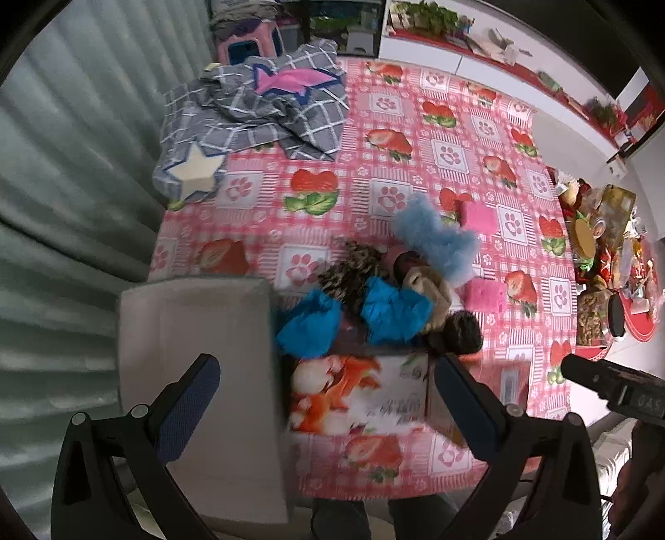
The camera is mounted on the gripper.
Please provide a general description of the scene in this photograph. A table with a pink and white checked covering, patterned with strawberries and paw prints, holds a cluster of bundled fabrics, two pink blocks, a light blue fluffy item and a printed box. A grey checked cloth with stars lies at the far end, and a grey chair back stands in front of a pale curtain on the left. Dark gripper jaws extend into view from the bottom, and assorted containers are crowded together on the right.
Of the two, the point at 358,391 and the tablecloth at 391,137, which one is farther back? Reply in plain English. Probably the tablecloth.
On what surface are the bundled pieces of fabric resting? A table with a patterned cloth
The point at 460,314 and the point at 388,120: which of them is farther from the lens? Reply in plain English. The point at 388,120 is the farther one.
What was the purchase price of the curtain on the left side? The price of the curtain cannot be determined from the photograph.
